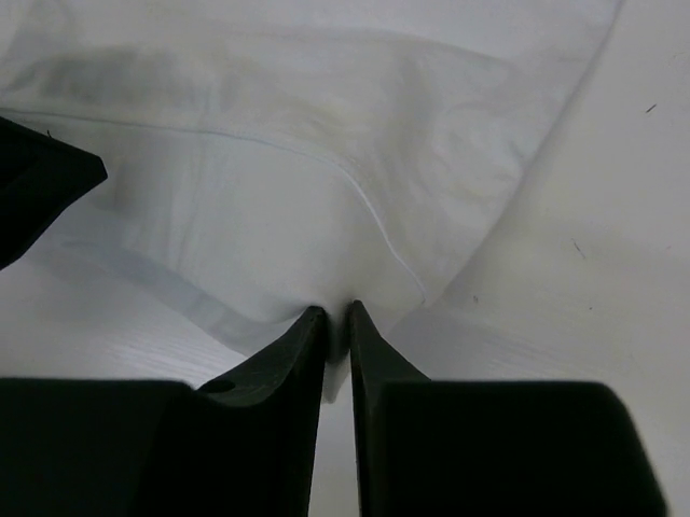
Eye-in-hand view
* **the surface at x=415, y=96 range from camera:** 9.7 in
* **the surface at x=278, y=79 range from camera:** 9.6 in
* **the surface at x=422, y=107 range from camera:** 9.7 in
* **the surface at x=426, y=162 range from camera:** 9.7 in
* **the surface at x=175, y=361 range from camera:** 10.4 in
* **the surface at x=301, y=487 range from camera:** 3.7 in
